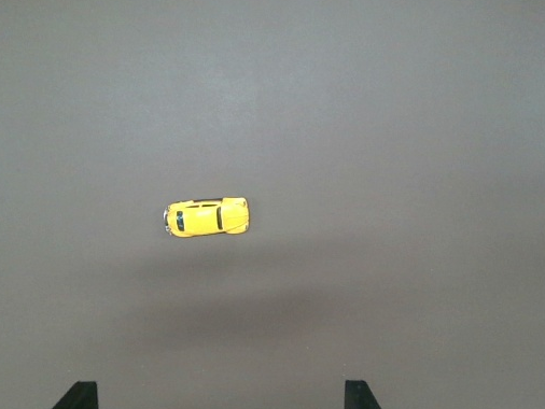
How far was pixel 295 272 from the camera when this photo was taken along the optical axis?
1.889 ft

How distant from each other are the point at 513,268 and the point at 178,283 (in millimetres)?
474

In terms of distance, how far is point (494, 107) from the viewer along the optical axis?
0.58m

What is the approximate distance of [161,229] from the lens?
0.55 metres

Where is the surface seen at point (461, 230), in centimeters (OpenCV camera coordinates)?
(26.2, 3.7, 59.2)

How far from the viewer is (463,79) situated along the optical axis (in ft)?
1.86

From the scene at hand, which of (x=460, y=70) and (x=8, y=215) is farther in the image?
(x=460, y=70)

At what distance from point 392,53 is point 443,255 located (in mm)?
282

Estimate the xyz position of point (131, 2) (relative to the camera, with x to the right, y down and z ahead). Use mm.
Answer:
(-174, -249, 518)

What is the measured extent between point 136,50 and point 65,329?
0.39 m

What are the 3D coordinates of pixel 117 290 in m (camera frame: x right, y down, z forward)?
(-0.212, 0.117, 0.554)

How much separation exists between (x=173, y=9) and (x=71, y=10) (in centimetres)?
12.5

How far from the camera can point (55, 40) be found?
51.3 centimetres

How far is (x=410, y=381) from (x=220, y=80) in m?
0.50

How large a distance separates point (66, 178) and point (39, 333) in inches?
8.68

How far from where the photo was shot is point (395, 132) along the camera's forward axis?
1.863 feet

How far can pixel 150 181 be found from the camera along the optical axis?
543 millimetres

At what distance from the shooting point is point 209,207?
0.53 m

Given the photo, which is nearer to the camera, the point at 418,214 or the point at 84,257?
the point at 84,257

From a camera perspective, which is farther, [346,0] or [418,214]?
[418,214]

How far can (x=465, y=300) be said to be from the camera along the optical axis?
604 millimetres
